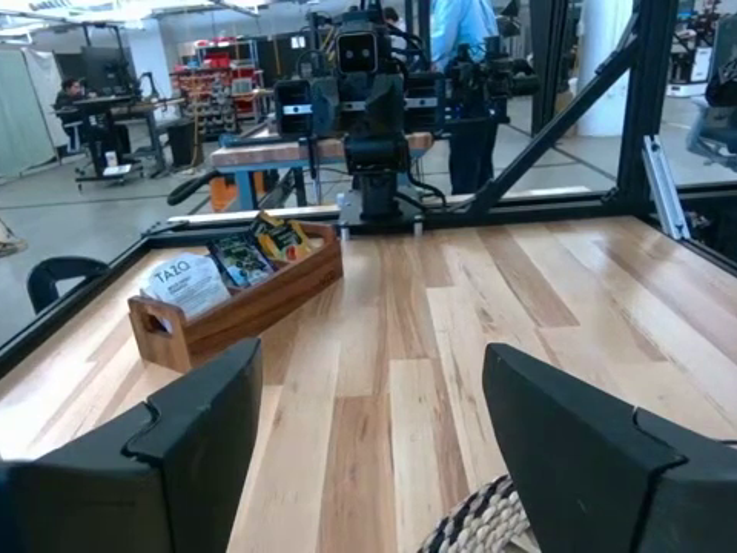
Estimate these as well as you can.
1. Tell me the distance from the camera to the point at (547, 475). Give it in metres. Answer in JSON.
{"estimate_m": 0.084}
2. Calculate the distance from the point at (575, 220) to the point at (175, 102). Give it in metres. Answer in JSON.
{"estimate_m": 4.317}
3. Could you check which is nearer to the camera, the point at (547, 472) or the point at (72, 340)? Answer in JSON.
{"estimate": "point at (547, 472)"}
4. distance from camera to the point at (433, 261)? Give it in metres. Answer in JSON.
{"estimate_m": 0.611}
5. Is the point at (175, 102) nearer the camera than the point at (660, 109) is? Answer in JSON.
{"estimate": false}
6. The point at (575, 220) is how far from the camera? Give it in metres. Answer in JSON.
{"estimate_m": 0.742}
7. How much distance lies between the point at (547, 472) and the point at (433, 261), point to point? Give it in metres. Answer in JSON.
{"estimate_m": 0.532}
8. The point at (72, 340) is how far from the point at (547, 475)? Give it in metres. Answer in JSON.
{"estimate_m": 0.543}
